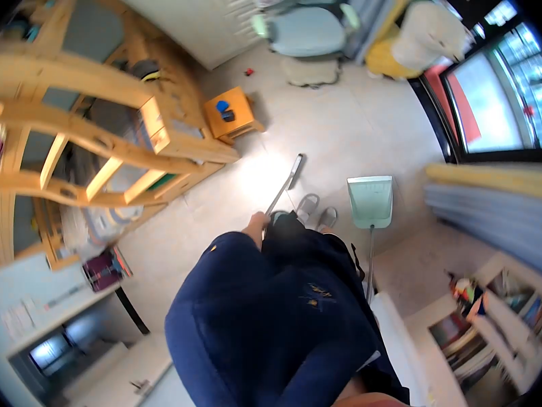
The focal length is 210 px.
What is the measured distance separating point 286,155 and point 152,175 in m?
0.900

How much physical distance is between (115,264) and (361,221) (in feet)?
8.596

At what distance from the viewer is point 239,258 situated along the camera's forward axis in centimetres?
26.2

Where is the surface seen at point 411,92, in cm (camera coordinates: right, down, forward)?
(114.7, -90.6, 122.8)

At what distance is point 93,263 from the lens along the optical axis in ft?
5.356

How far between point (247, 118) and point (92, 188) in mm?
975

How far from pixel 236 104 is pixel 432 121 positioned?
60.99 inches

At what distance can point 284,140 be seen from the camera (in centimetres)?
146.2

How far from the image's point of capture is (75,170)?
132.3 cm

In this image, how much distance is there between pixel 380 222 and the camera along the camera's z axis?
3.421 feet

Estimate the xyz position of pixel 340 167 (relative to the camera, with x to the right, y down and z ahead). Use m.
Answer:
(0.494, -0.261, 1.424)

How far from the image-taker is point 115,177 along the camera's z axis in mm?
1302

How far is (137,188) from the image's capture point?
101.1 centimetres

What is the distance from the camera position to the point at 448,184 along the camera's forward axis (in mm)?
1188

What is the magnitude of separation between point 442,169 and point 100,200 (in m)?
2.755

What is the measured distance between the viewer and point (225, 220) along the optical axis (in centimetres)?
147.7

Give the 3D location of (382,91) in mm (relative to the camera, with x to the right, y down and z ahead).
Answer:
(865, -866, 1272)
